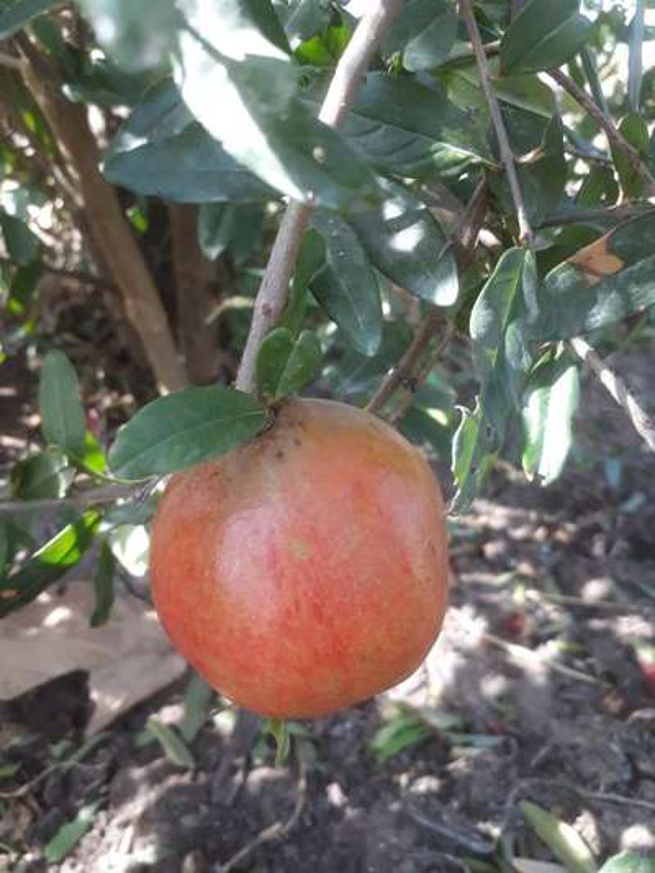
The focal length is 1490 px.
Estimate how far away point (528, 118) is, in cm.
46.8
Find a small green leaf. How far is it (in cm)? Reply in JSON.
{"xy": [176, 156], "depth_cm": 42.8}
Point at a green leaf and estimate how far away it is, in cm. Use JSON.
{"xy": [493, 370], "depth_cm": 38.2}
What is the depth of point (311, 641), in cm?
38.6
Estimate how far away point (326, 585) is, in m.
0.382
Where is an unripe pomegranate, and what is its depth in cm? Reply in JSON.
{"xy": [305, 560], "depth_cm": 38.1}
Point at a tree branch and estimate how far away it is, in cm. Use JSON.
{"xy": [103, 215], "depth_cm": 75.2}
